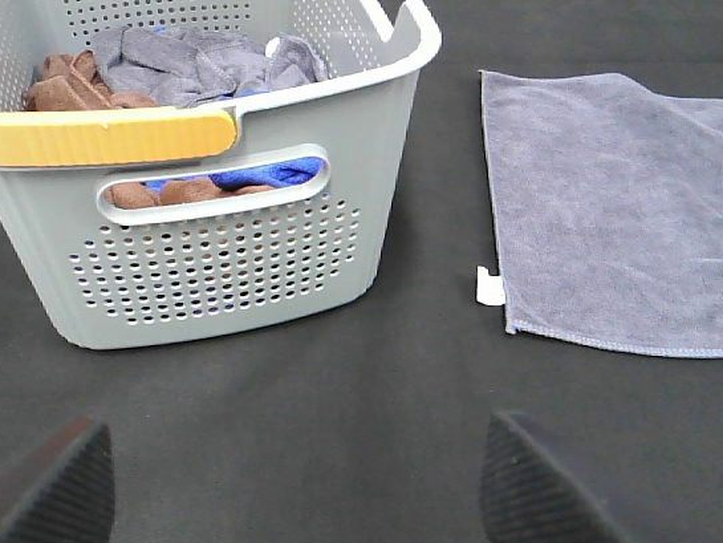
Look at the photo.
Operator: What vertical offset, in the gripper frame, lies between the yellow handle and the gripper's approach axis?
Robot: 3.2 centimeters up
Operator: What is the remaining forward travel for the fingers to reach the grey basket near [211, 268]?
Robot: approx. 26.8 centimeters
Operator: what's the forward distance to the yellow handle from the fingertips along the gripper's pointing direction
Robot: approx. 20.2 centimeters
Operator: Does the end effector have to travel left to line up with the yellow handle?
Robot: yes
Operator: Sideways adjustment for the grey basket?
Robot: 4.7 centimeters left
